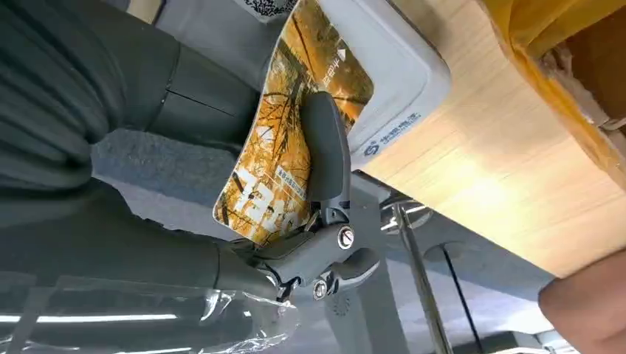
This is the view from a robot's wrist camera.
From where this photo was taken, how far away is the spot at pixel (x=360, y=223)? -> Along the camera's viewing axis, the spot at pixel (x=360, y=223) is 1.44 m out.
